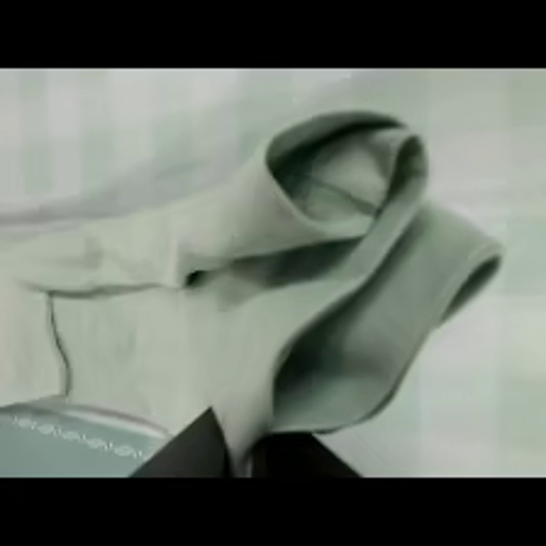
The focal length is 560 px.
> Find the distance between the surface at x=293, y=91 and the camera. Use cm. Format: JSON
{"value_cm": 32.2}
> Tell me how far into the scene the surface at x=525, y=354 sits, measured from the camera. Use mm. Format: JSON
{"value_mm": 268}
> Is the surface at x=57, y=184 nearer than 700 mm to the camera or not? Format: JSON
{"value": true}
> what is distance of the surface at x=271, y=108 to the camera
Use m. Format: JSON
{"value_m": 0.332}
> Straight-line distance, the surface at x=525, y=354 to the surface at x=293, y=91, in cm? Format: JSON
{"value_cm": 18.9}
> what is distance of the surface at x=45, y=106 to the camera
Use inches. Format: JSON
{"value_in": 17.9}
